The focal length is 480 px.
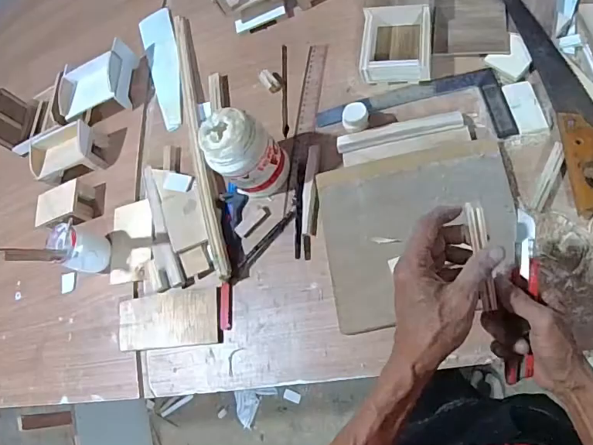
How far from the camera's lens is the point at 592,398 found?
343 mm

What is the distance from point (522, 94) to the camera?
57.7 centimetres

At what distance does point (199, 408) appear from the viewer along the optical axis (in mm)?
1443

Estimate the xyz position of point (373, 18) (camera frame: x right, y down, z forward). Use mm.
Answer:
(95, -302, 646)

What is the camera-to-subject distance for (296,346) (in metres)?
0.589

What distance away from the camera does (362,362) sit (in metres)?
0.549

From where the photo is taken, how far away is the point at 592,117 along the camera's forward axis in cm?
52.1

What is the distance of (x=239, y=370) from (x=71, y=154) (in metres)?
0.484

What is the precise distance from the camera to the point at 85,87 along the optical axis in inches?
31.35

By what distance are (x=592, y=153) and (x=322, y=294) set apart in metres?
0.385

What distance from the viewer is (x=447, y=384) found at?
79.0cm

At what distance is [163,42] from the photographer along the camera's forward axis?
2.735 ft

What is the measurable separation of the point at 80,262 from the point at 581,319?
2.360 ft

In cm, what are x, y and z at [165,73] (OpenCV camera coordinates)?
(-24.2, -27.3, 81.1)

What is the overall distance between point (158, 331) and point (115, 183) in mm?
280

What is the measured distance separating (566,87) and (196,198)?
1.742ft

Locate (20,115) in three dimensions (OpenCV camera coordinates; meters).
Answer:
(-0.624, -0.268, 0.919)

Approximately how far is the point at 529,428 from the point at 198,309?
450 millimetres
